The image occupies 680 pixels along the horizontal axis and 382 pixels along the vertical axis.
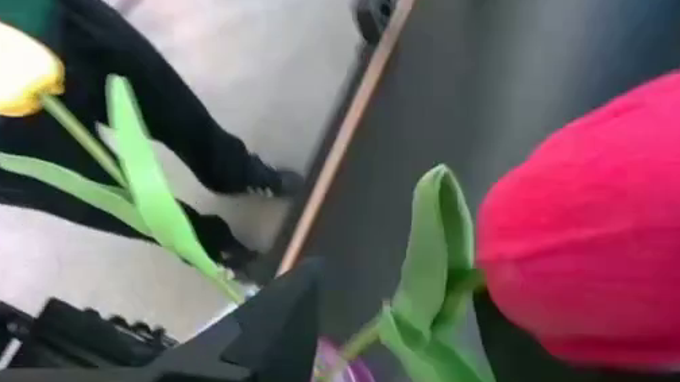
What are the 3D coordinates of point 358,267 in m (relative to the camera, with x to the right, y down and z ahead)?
(0.017, 0.070, 0.396)

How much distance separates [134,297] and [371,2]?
1.296 metres

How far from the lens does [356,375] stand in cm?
35.7

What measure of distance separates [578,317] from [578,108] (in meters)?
0.407

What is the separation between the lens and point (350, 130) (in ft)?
1.520

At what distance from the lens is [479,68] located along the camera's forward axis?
0.456 meters

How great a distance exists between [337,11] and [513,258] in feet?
6.091

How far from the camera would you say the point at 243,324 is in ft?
0.228

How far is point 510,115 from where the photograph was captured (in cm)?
42.2

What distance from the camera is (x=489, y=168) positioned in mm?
404

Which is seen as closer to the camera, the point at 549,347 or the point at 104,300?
the point at 549,347

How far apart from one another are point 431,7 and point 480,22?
63 millimetres

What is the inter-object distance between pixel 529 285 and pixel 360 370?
0.323m

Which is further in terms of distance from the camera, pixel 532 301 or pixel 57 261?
pixel 57 261

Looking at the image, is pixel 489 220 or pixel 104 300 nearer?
pixel 489 220

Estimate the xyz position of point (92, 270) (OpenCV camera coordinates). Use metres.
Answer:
(-0.830, 0.269, 1.524)

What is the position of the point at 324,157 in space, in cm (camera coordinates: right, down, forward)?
(-1.5, -3.4, 46.0)

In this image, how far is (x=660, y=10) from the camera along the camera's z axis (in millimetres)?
430

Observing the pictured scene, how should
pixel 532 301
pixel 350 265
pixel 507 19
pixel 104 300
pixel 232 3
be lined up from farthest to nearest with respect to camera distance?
1. pixel 232 3
2. pixel 104 300
3. pixel 507 19
4. pixel 350 265
5. pixel 532 301

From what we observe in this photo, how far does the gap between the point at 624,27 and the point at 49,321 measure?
0.641 meters

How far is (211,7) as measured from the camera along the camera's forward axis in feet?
6.524

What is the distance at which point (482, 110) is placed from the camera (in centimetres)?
43.3

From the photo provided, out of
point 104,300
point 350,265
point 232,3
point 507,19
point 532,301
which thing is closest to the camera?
point 532,301
